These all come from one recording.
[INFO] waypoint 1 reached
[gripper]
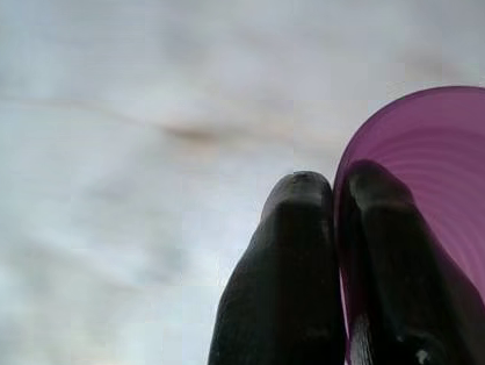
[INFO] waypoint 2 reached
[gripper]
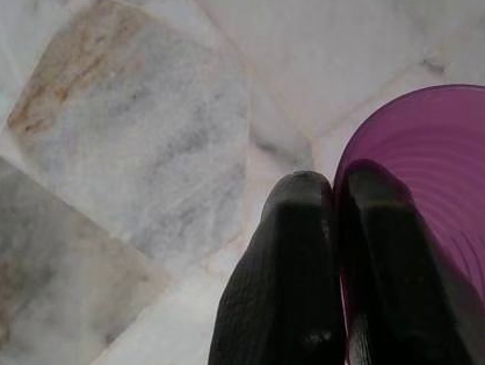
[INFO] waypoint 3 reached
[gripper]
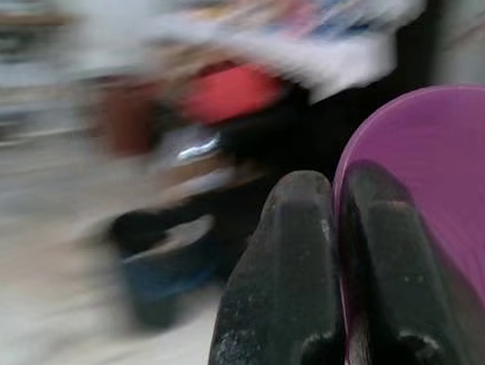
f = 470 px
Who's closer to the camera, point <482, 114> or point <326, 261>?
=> Point <326, 261>
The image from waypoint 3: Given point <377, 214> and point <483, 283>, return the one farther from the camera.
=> Point <483, 283>
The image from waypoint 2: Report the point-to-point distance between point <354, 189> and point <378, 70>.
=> 24.6 inches
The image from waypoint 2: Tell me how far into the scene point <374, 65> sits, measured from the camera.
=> 26.0 inches
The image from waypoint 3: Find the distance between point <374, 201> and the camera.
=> 2.9 inches
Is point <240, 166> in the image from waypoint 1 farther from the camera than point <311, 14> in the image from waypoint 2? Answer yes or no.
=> Yes
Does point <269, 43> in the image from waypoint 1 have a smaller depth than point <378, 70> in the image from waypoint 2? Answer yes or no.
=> No
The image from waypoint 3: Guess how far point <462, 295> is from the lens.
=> 2.3 inches
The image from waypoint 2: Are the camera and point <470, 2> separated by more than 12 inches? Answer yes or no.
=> Yes
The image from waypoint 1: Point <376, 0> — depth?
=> 30.9 inches
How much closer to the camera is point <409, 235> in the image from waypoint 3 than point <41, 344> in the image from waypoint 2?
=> 29.7 inches
